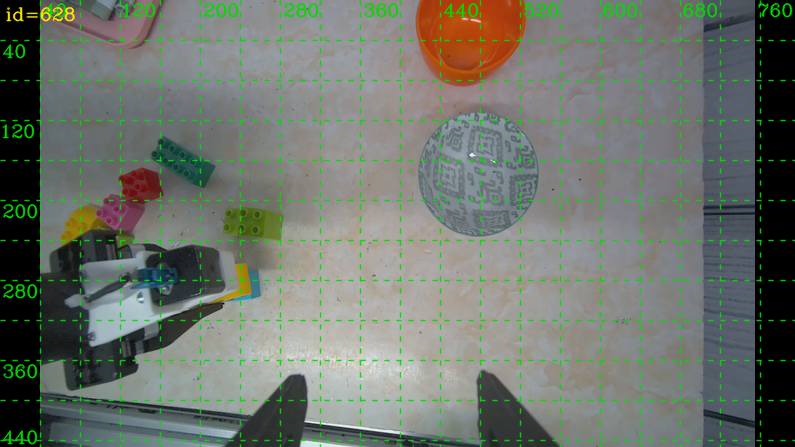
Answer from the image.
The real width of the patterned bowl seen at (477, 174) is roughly 11.4 cm.
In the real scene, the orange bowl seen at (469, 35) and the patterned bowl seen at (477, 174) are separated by 14.8 cm, point to point.
